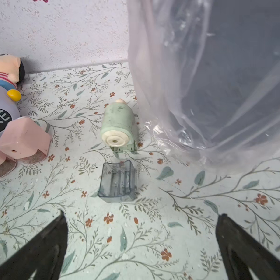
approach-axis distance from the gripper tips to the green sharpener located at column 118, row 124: 179 mm
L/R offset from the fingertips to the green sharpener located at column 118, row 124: 42 mm to the left
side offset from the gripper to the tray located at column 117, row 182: 51 mm to the left
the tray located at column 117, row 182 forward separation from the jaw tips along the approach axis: 172 mm
